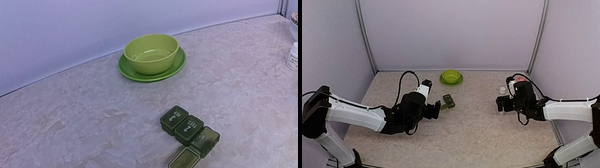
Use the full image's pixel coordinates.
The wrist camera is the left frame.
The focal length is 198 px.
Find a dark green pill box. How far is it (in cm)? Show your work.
Position in the image: (190, 130)
Edges: (178, 141), (197, 118)
Apparent size = √((197 - 178)² + (141 - 118)²) = 30 px
Real size ≈ 4.4 cm
Depth = focal length × real size / apparent size = 198 × 4.4 / 30 = 29.0 cm
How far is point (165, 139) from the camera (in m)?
0.299
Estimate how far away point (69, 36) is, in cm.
47.0
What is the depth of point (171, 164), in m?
0.252
